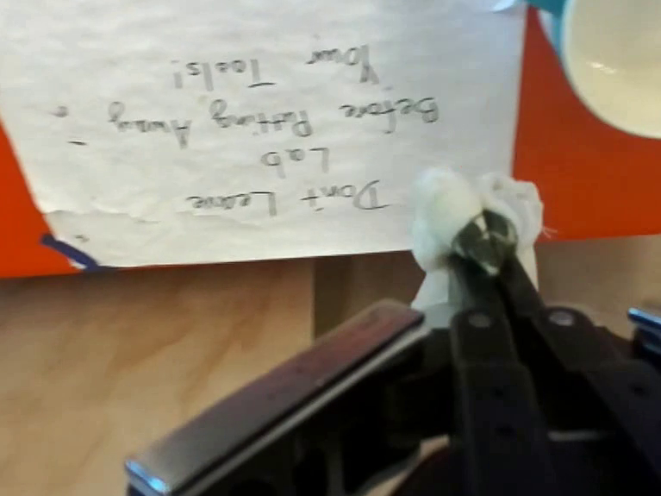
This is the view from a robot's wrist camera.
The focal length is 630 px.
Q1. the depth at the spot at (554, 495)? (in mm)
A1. About 73 millimetres from the camera.

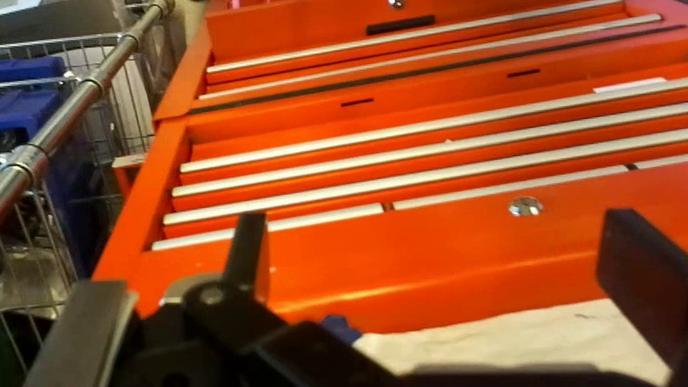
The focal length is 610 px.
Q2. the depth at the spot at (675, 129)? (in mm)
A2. About 541 millimetres from the camera.

